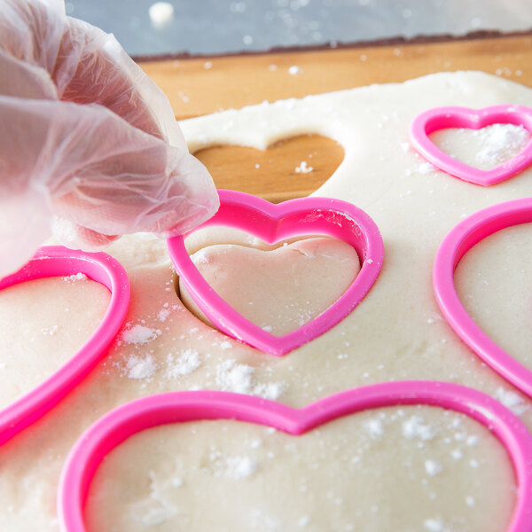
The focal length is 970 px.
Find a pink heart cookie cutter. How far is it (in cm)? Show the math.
Position in the image: (274, 232)
Edges: (185, 285), (379, 234)
Apparent span = sqrt((379 - 185)^2 + (285 - 234)^2) = 201 px
True span: about 5.6 cm
Depth = focal length * true span / apparent span = 970 * 5.6 / 201 = 27.0 cm
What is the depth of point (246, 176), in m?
0.32
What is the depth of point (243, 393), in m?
0.24
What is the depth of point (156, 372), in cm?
24.9
